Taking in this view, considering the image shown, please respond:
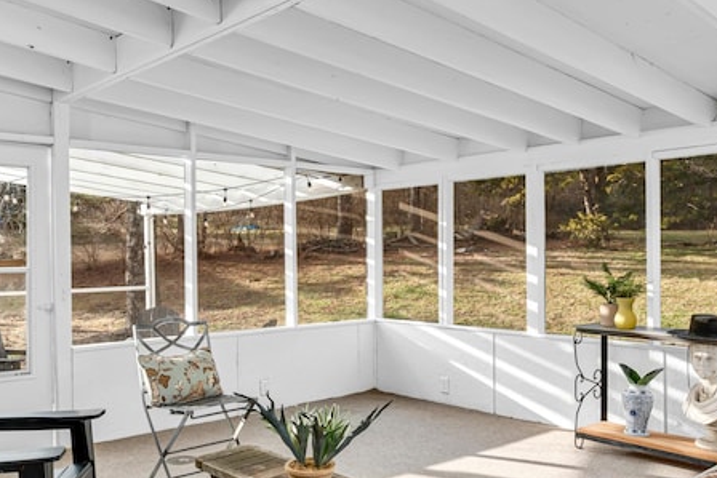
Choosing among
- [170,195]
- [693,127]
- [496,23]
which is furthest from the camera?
[170,195]

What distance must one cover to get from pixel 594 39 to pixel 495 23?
81 cm

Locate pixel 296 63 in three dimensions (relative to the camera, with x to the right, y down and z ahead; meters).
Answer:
(-0.36, -1.03, 4.02)

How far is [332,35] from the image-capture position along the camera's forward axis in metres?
3.55

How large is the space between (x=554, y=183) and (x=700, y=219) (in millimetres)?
1116

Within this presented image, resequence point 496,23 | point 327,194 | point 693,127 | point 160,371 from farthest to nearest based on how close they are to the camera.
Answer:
point 327,194 → point 693,127 → point 160,371 → point 496,23

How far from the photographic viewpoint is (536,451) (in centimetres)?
471

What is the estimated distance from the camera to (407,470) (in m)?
4.25

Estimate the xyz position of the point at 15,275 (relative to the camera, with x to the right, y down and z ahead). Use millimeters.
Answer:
(-2278, 244, 4430)

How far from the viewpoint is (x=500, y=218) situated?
6.13m

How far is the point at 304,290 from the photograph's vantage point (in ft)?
25.3

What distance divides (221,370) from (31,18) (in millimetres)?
3060

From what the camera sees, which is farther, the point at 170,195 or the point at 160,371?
the point at 170,195

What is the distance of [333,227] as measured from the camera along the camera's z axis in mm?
7469

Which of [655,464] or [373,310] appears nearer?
[655,464]

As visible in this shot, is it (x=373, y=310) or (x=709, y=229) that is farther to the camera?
(x=373, y=310)

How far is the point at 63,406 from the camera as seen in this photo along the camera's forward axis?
4.58 metres

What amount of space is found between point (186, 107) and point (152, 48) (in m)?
1.35

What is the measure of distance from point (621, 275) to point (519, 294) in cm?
100

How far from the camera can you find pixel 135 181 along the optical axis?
18.0 feet

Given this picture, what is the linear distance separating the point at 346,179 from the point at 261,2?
4.12 meters

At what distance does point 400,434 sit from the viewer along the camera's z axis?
5.11m

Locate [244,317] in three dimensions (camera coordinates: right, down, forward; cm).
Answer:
(-136, 93, 803)
